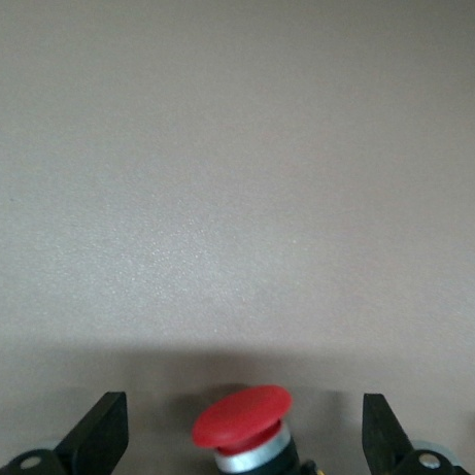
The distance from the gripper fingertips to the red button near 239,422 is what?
2.2 centimetres

